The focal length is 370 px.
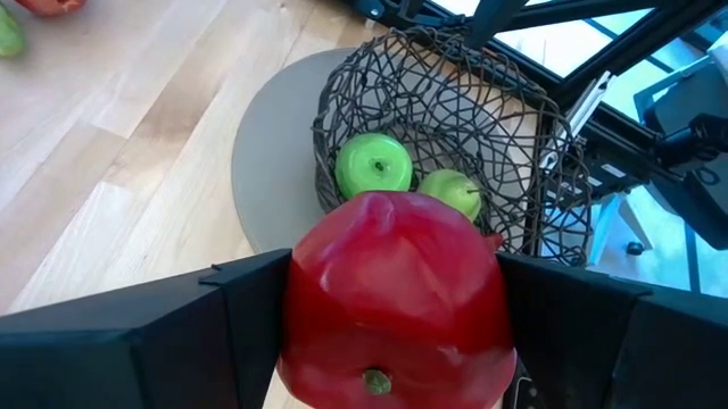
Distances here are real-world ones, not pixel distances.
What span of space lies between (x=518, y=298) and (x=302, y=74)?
1.422 feet

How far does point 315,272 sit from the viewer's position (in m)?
0.086

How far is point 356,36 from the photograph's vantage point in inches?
20.43

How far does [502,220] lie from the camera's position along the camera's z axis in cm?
47.1

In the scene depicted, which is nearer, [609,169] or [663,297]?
[663,297]

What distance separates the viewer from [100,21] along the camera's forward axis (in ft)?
1.286

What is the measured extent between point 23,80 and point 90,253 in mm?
183

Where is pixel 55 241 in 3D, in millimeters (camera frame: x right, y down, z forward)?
(-269, 29, 315)

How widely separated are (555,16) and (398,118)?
0.755 feet

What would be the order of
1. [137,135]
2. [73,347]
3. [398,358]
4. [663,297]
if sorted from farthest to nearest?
[137,135]
[398,358]
[663,297]
[73,347]

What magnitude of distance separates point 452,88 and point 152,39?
0.375 metres

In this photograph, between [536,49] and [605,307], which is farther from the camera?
[536,49]

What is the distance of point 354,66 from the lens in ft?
1.192

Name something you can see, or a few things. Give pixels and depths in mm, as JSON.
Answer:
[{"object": "red apple", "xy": [391, 297], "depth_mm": 80}]

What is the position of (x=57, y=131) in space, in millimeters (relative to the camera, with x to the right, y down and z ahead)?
(-291, -72, 342)

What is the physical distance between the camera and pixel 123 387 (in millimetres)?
39

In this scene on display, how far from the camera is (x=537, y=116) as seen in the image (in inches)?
22.47

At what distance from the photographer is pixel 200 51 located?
0.424 m
